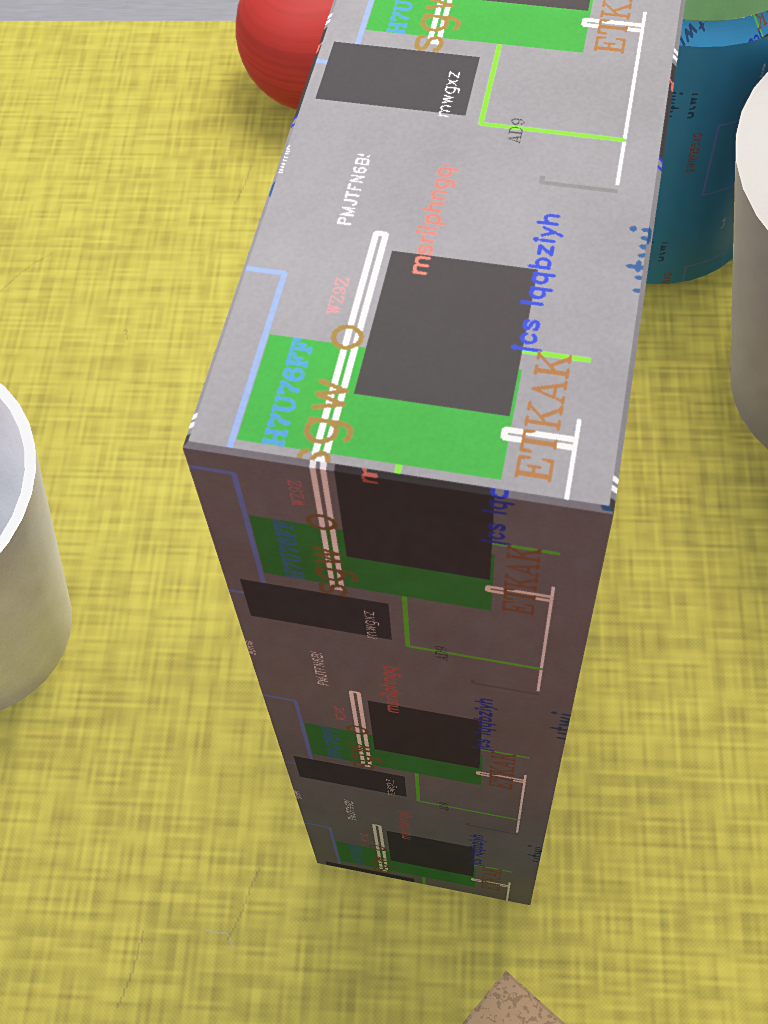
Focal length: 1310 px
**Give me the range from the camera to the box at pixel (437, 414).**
~19.2 centimeters

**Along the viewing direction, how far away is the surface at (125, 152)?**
~53.8 centimeters

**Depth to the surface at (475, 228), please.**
~21.0 centimeters

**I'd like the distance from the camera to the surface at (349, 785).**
~31.5 centimeters

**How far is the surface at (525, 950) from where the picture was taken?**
~37.1 centimeters

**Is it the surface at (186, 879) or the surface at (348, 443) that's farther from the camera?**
the surface at (186, 879)

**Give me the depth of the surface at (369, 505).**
~19.5 centimeters

